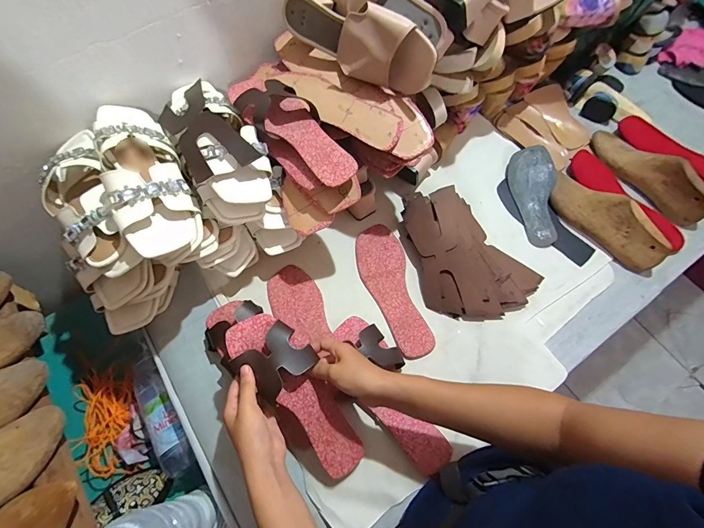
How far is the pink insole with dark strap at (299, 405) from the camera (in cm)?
45.3
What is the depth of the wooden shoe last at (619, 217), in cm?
62.3
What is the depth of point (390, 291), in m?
0.59
